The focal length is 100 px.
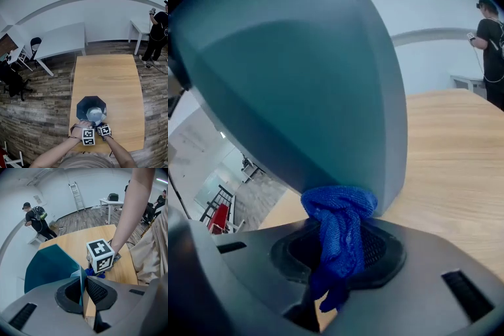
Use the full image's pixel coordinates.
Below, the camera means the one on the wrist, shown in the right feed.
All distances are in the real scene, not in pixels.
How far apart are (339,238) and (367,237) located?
0.93 inches

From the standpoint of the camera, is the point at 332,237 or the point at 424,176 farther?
the point at 424,176

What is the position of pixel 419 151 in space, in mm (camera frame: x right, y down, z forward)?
(184, -37, 179)

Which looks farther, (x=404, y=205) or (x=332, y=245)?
(x=404, y=205)

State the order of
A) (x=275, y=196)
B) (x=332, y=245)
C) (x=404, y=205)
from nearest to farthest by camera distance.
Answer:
(x=332, y=245), (x=404, y=205), (x=275, y=196)

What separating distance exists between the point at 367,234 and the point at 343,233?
0.021 meters

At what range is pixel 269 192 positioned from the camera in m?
2.265

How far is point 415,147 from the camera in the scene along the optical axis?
189 millimetres

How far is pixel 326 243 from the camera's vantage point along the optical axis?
0.237ft

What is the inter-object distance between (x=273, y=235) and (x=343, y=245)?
0.188 ft

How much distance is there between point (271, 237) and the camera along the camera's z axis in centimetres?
6.3

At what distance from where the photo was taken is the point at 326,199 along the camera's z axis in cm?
9.3

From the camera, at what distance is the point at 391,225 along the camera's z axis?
7.8cm

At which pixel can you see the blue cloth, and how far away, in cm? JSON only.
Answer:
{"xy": [341, 223], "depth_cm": 8.0}

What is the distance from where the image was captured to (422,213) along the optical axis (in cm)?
11.4

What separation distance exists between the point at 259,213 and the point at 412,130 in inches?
106.24

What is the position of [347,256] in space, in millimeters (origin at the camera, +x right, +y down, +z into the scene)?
(9, 77, 69)

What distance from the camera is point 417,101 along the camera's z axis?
0.357 m
